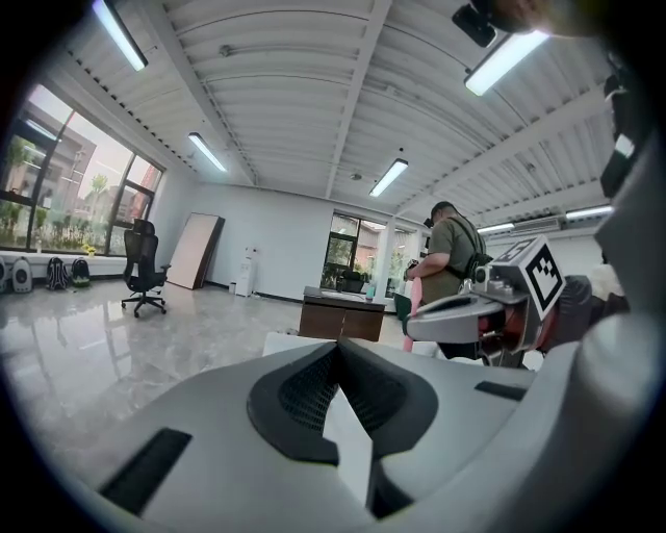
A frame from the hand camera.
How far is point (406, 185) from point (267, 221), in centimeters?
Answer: 301 centimetres
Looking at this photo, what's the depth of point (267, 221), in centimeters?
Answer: 338 centimetres
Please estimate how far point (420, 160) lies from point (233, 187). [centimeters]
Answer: 398 centimetres
